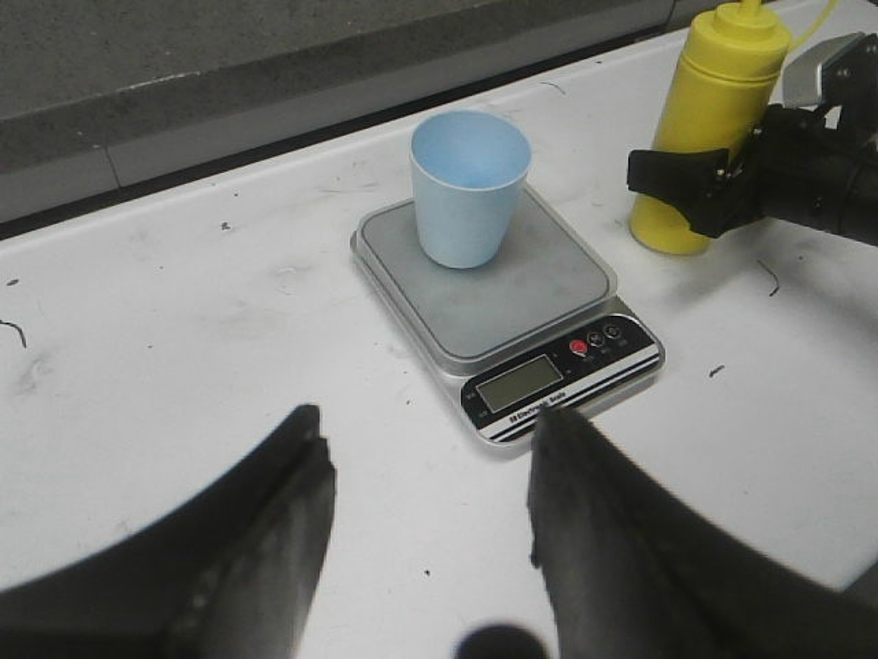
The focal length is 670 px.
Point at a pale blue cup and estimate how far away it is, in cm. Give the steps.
Position in the image: (471, 157)
Endpoints: (470, 111), (470, 267)
Size in pixels = 267 - 111 = 156 px
Real size ~ 9.9 cm
Depth = focal length * real size / size in pixels = 670 * 9.9 / 156 = 42.5 cm
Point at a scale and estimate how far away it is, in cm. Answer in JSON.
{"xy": [523, 332], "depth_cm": 42.7}
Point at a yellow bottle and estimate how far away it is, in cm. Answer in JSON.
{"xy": [730, 65], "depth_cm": 40.6}
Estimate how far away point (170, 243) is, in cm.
50.4
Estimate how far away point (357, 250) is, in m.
0.477
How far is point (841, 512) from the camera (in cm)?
40.0
